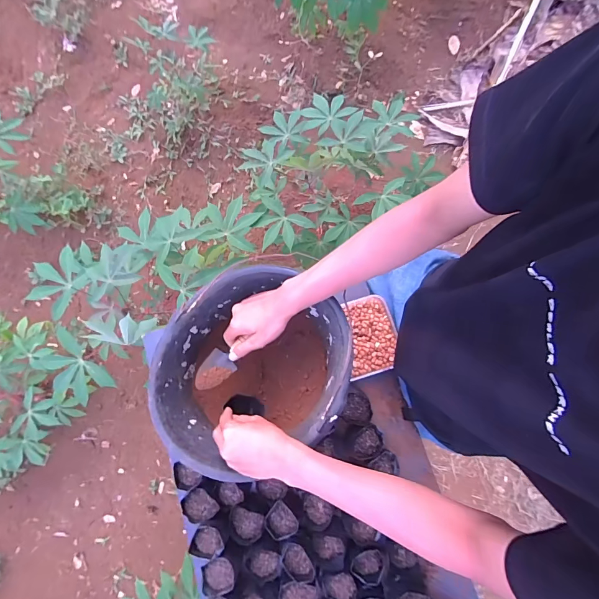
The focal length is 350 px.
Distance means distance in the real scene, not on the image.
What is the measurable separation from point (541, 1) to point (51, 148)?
248.1 cm

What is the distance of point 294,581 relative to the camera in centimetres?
60.7

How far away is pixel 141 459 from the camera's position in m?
1.455

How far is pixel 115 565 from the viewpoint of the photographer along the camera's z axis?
4.565 feet

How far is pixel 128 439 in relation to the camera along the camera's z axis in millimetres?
1454

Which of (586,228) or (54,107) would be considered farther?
(54,107)

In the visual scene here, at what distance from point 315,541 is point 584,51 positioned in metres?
0.736

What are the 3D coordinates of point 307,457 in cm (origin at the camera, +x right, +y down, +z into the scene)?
(1.0, 20.6, 46.1)

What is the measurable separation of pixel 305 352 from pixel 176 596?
0.941 m

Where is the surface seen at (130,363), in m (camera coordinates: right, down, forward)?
(-0.693, 0.261, 1.441)

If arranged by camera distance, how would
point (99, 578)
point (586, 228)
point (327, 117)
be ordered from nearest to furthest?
1. point (586, 228)
2. point (327, 117)
3. point (99, 578)

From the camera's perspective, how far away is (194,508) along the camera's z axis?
639mm

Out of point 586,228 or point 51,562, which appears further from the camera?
point 51,562

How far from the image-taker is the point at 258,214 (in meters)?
1.059

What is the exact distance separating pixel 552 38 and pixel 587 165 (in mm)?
2180

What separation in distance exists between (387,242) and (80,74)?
1.959 metres

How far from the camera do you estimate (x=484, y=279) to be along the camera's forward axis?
0.346m

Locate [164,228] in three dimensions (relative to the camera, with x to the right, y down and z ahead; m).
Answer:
(-0.446, -0.233, 1.161)

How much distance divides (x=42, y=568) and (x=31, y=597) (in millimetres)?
118

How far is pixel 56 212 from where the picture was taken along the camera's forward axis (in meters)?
1.411

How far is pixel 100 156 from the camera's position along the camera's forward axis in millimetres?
1597

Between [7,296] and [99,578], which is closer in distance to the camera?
[99,578]

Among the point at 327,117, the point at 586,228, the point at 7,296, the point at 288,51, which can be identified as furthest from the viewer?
the point at 288,51
